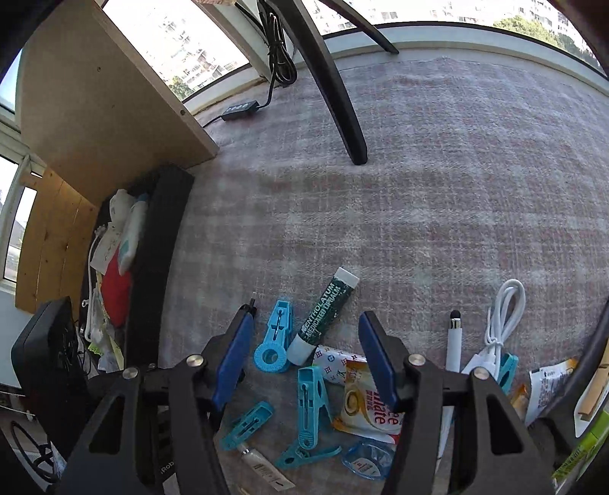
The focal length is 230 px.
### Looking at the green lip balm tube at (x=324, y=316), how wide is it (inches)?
0.6 inches

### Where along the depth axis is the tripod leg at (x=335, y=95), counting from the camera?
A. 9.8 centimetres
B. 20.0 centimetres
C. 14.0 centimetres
C. 14.0 centimetres

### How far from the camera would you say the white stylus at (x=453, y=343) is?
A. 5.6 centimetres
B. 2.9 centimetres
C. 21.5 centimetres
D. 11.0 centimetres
D. 11.0 centimetres

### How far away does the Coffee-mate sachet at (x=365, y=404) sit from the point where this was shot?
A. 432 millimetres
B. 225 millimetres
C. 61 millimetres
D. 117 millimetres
D. 117 millimetres

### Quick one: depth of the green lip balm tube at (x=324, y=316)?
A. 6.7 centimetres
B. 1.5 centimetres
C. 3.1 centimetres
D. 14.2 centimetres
D. 14.2 centimetres

